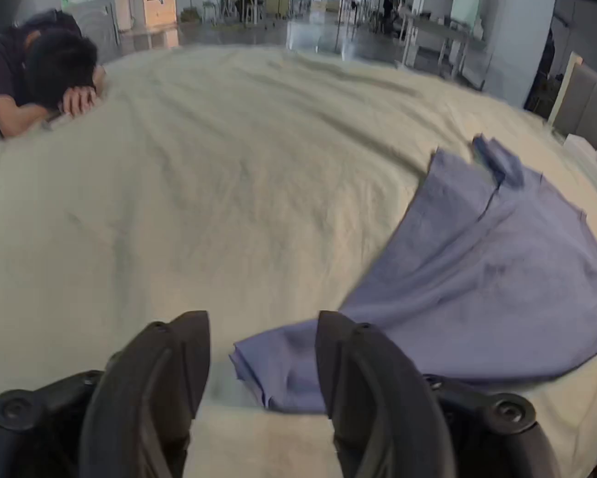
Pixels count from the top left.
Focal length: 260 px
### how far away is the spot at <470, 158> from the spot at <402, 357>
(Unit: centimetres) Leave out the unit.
45.1

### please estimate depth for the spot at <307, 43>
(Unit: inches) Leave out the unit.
127.2

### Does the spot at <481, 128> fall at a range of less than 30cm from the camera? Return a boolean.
False

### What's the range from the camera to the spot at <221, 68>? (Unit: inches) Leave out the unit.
21.7

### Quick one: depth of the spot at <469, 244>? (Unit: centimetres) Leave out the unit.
26.1

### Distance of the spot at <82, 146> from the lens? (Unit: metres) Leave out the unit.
0.301

